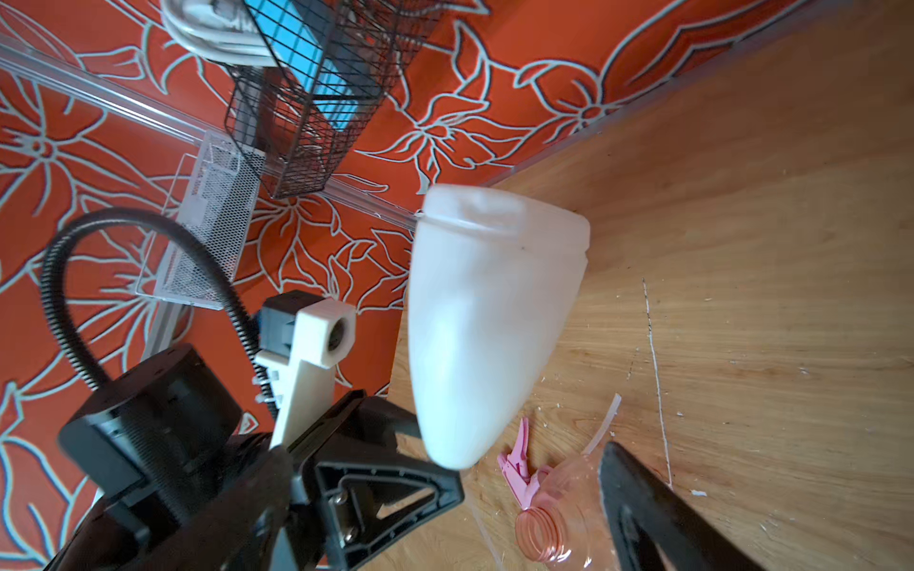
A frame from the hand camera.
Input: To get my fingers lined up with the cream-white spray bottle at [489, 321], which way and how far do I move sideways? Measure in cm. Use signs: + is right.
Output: +1.6
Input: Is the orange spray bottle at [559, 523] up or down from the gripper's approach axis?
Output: down
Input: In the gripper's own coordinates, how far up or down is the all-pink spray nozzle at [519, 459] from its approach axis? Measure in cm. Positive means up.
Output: -25.1
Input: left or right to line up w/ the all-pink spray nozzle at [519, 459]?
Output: right
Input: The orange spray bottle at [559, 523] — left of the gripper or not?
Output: No.
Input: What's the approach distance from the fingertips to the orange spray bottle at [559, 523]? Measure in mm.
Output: 58
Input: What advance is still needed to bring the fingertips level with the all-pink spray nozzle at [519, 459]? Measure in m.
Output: 0.181
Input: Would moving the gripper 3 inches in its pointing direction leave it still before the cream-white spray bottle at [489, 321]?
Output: No.
